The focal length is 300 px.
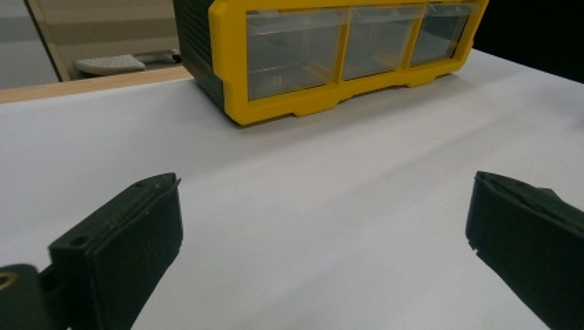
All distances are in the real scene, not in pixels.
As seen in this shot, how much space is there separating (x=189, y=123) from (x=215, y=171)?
0.09 meters

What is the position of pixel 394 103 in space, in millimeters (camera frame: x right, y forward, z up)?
(128, 374, 77)

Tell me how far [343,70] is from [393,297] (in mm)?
255

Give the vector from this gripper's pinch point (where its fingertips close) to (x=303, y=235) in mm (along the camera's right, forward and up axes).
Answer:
(-2, 87, -40)

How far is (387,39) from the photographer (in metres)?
0.36

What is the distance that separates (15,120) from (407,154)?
379mm

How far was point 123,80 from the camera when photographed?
39.5 cm

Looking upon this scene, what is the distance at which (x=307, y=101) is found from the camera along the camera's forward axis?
321 mm

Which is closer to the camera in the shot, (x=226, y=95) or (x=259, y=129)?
(x=226, y=95)

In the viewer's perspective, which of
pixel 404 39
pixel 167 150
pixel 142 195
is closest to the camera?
pixel 142 195

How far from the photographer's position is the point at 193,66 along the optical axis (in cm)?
33.7

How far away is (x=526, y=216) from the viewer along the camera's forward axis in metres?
0.07

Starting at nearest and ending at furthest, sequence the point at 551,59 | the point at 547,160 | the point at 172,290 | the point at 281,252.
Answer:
1. the point at 172,290
2. the point at 281,252
3. the point at 547,160
4. the point at 551,59

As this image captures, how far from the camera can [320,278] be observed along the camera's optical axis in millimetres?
177

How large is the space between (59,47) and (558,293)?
141.7 cm

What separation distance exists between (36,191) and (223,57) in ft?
0.56

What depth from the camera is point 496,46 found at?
1.18 m

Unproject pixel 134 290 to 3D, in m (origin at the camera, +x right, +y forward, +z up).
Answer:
(-0.035, 0.066, -0.028)

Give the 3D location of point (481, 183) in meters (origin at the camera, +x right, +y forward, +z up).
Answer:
(0.053, 0.083, -0.005)

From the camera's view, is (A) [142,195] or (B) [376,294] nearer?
(A) [142,195]

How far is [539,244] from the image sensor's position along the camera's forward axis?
6.8 cm

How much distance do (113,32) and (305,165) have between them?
1.23 m

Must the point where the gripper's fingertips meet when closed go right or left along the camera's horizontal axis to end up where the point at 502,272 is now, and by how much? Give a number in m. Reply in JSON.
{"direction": "right", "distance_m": 0.046}

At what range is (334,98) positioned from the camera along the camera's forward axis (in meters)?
0.34

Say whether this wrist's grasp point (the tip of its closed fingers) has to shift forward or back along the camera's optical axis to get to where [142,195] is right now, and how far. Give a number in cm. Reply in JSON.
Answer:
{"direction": "back", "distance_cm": 4.3}

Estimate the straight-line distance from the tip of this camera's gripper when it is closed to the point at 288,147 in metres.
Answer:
0.17

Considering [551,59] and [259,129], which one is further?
[551,59]
